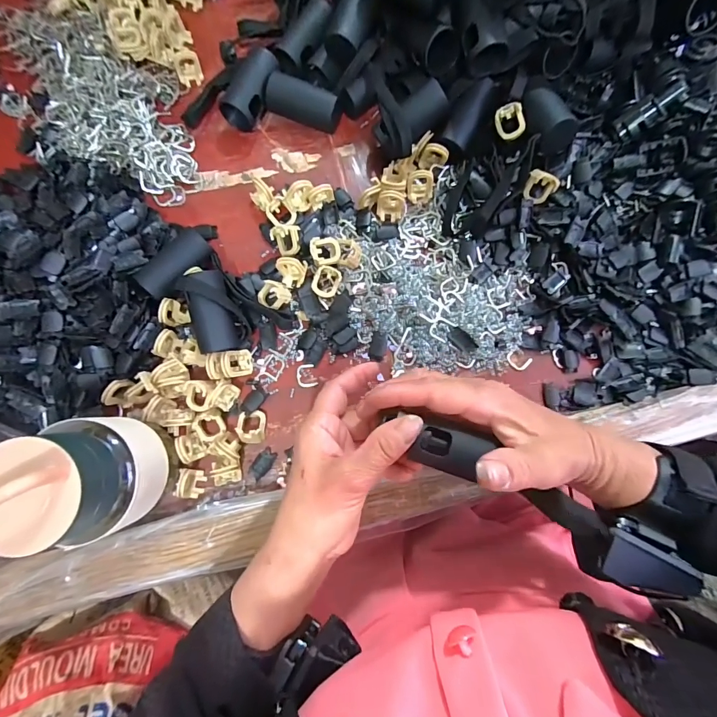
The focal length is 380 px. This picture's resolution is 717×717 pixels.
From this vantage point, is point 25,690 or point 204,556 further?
point 25,690

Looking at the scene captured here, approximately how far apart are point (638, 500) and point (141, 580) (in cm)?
33.8

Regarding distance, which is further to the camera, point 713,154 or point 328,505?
point 713,154

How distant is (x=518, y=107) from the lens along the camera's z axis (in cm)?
30.7

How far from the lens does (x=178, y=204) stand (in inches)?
13.10

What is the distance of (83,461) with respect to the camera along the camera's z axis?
204mm

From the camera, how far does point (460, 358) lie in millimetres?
316

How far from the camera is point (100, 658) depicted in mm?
602

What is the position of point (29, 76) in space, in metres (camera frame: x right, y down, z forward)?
(-0.294, -0.253, 0.336)

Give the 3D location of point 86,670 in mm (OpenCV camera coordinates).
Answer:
(-425, 488, 587)

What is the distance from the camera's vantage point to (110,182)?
1.033 feet

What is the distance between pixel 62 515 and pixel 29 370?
0.14 m

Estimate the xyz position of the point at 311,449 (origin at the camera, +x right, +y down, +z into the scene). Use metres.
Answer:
(-0.028, 0.054, 0.222)

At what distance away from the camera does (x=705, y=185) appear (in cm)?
30.4

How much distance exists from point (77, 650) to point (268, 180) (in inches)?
30.02

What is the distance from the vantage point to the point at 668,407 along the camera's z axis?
0.993 ft

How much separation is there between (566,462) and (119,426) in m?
0.27

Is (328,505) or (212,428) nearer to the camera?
(328,505)

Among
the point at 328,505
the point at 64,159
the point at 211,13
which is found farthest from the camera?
the point at 211,13

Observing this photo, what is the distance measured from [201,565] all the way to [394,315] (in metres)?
0.24

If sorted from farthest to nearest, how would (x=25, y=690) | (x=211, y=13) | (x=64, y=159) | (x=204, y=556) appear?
(x=25, y=690) → (x=211, y=13) → (x=64, y=159) → (x=204, y=556)

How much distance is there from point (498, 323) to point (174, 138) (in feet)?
1.07

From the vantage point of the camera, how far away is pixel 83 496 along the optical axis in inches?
7.90
